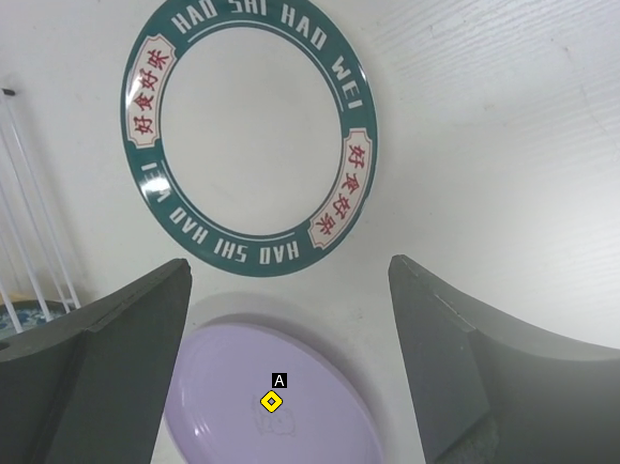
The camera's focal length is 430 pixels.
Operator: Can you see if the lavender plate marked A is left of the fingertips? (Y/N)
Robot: Y.
